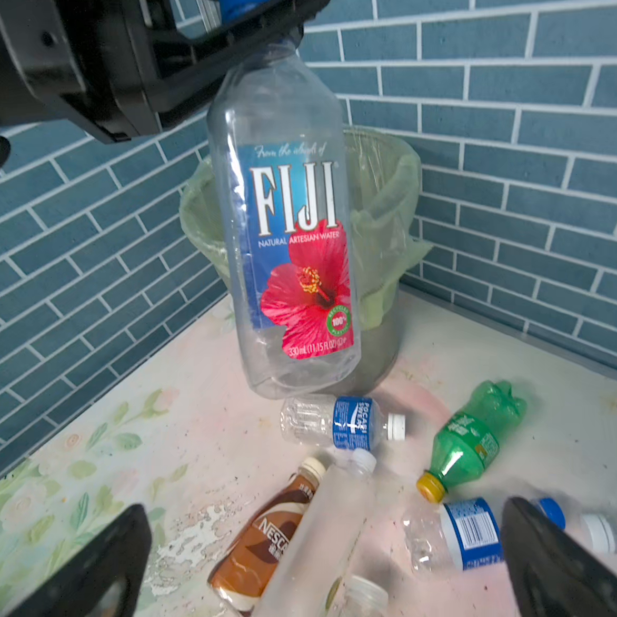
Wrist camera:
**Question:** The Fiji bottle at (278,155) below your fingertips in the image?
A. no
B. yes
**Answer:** A

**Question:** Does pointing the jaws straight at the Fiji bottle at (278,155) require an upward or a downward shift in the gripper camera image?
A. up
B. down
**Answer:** A

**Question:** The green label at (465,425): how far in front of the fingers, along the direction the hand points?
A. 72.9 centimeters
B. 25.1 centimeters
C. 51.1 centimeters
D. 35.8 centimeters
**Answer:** B

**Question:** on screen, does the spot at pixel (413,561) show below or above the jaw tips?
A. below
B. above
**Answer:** A

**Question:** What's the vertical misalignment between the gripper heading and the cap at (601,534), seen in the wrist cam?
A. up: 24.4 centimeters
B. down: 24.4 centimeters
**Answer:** B

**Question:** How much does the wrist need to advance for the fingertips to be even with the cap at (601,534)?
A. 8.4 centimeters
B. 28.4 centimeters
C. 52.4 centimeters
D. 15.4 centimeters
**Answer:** D

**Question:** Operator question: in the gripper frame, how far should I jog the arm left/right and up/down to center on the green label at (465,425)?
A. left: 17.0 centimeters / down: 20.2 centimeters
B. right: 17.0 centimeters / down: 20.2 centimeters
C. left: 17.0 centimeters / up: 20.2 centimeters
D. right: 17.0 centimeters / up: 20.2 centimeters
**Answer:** B

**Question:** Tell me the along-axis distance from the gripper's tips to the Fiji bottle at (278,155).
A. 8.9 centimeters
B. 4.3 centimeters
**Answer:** A

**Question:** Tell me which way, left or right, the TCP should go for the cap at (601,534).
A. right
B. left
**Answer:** A

